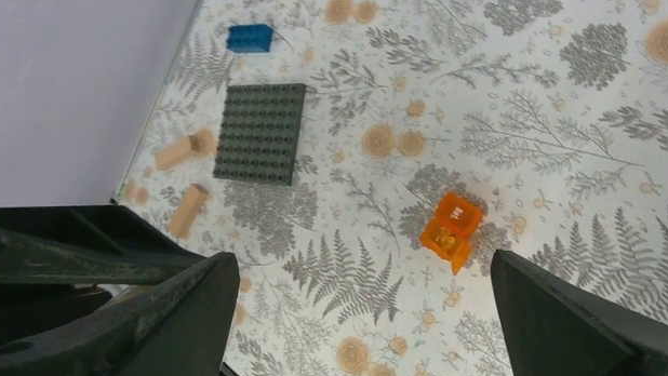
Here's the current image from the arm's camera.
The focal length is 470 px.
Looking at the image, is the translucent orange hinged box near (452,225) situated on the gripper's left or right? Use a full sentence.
For alignment with the translucent orange hinged box near (452,225), the direction of travel is right.
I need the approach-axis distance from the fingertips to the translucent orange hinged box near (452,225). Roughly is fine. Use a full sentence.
Along where the gripper points, the separation between its tips and the translucent orange hinged box near (452,225) is 190 mm.
